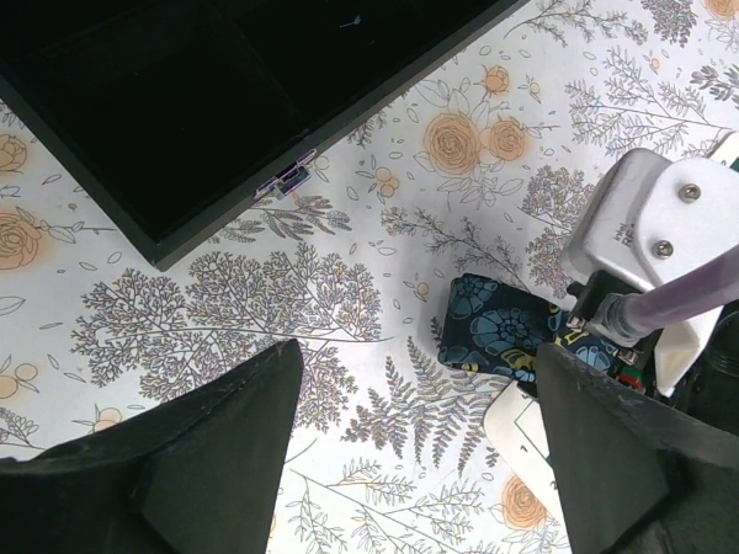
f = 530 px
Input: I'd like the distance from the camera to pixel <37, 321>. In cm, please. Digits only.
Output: 26.1
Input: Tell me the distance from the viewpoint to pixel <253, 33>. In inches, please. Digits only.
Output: 10.6
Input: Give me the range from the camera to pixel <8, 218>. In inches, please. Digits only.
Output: 10.2
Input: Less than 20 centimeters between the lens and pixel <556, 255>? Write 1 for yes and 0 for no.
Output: 0
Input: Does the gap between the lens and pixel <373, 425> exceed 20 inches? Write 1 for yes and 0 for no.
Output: 0
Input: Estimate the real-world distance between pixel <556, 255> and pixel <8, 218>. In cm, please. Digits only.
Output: 30.7
